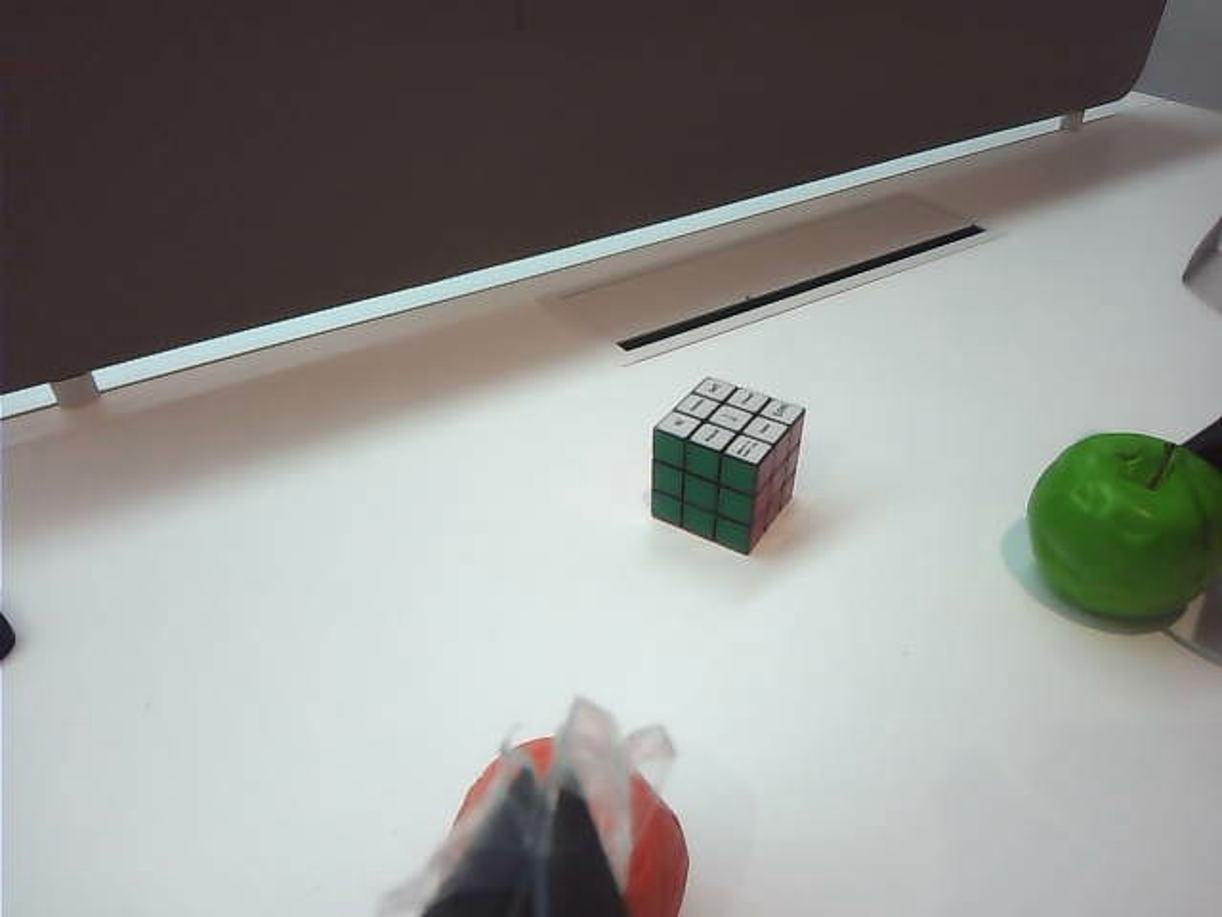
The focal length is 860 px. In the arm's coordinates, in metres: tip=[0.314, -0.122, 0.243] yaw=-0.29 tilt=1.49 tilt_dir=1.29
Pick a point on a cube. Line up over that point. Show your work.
Cube: at (726, 465)
Spot straight below the gripper: below the picture
Offset right in the picture ~ 0.044 m
Offset up in the picture ~ 0.280 m
Picture right, in the arm's axes = (cos(yaw), sin(yaw)) = (cos(-0.29), sin(-0.29)) = (0.958, -0.286)
Picture up, in the arm's axes = (-sin(yaw), cos(yaw)) = (0.286, 0.958)
Move = offset right * picture right + offset up * picture up = 0.044 * (0.958, -0.286) + 0.280 * (0.286, 0.958) = (0.122, 0.256) m
New position = tip + move = (0.314, -0.122) + (0.122, 0.256) = (0.436, 0.134) m
Length of the move = sqrt(0.122**2 + 0.256**2) = 0.284 m
Already lined up (within 0.02 m)? 0.284 >= 0.02, so no
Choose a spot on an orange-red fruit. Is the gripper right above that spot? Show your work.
Orange-red fruit: at (659, 866)
Spot straight below the gripper: below the picture
Offset right in the picture ~ 0.008 m
Offset up in the picture ~ 0.086 m
Picture right, in the arm's axes = (cos(yaw), sin(yaw)) = (cos(-0.29), sin(-0.29)) = (0.958, -0.286)
Picture up, in the arm's axes = (-sin(yaw), cos(yaw)) = (0.286, 0.958)
Move = offset right * picture right + offset up * picture up = 0.008 * (0.958, -0.286) + 0.086 * (0.286, 0.958) = (0.032, 0.080) m
New position = tip + move = (0.314, -0.122) + (0.032, 0.080) = (0.346, -0.042) m
Length of the move = sqrt(0.032**2 + 0.080**2) = 0.086 m
Lined up (within 0.02 m)? 0.086 >= 0.02, so no
